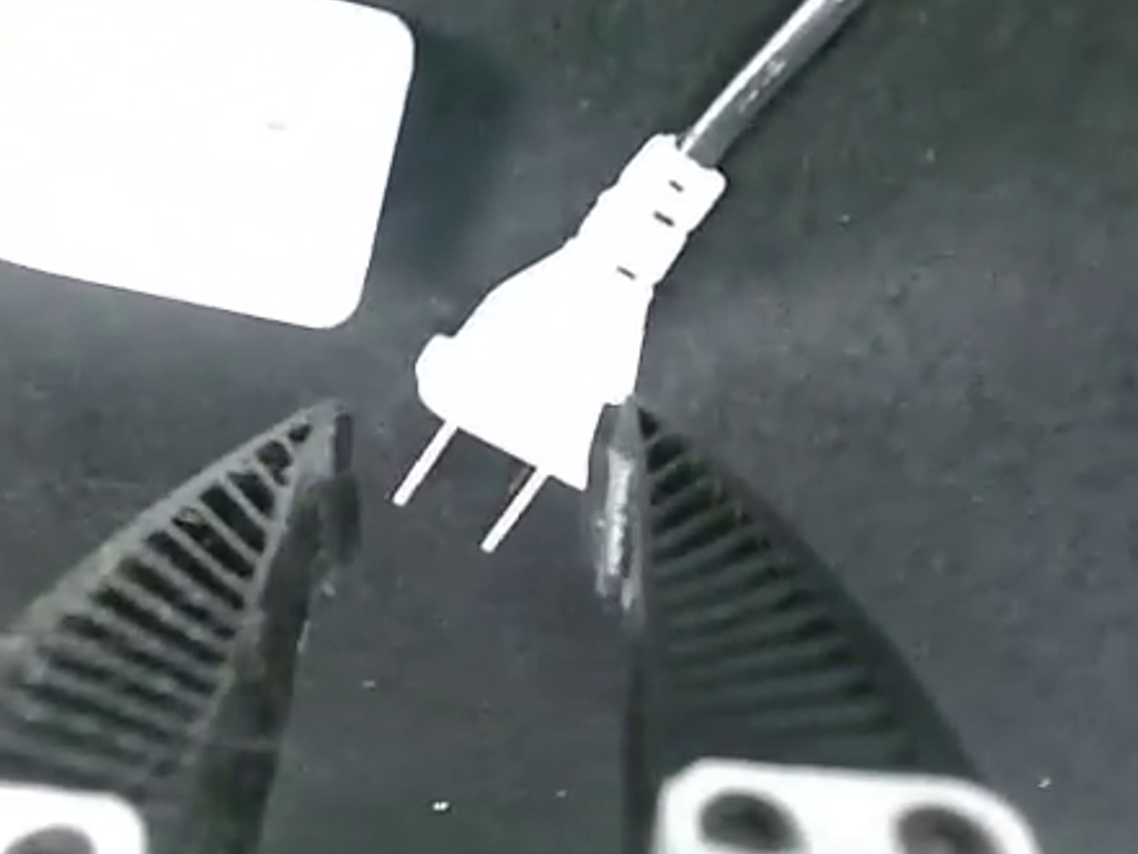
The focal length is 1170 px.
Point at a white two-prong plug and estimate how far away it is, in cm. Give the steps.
Pixel: (548, 352)
Endpoints: (486, 296), (635, 373)
Size in pixels = √((635 - 486)² + (373 - 296)²) = 168 px
Actual size ≈ 2.0 cm
Depth = focal length × actual size / size in pixels = 1170 × 2.0 / 168 = 13.9 cm
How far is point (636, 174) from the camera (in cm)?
13.0
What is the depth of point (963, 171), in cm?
12.8
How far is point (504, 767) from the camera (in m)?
0.177
